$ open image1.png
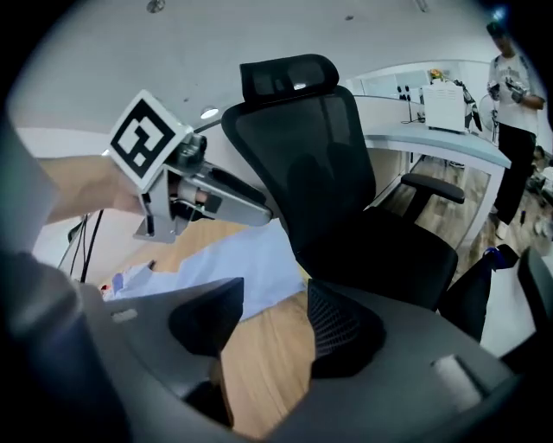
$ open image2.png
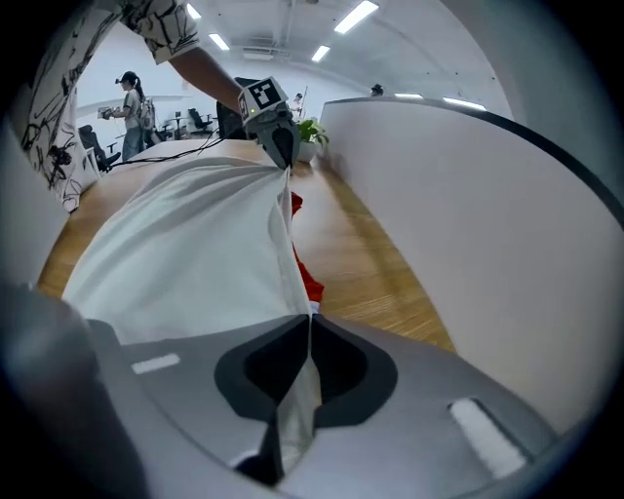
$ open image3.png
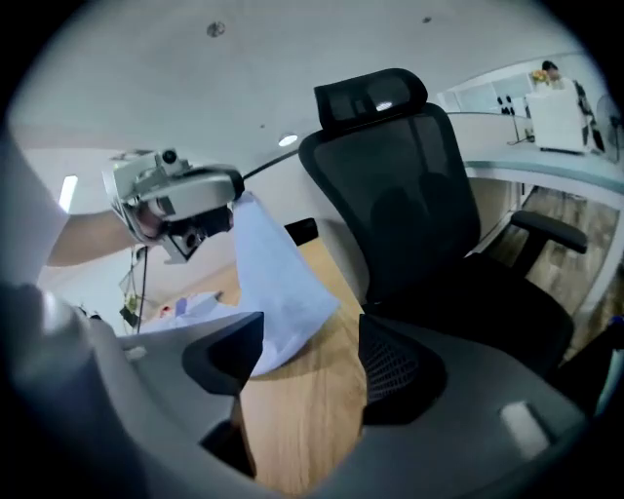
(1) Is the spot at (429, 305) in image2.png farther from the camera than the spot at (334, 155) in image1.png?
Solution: no
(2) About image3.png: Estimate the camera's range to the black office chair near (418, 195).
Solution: 35.3 centimetres
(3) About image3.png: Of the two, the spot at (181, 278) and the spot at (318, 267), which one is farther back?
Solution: the spot at (181, 278)
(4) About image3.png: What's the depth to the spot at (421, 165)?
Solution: 33.3 centimetres
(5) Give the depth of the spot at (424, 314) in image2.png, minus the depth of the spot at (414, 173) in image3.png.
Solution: -18.9 centimetres
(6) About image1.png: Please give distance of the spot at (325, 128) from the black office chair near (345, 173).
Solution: 18.0 centimetres
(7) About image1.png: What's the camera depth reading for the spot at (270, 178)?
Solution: 39.6 centimetres
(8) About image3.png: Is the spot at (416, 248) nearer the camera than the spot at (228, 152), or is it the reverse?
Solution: the spot at (416, 248)
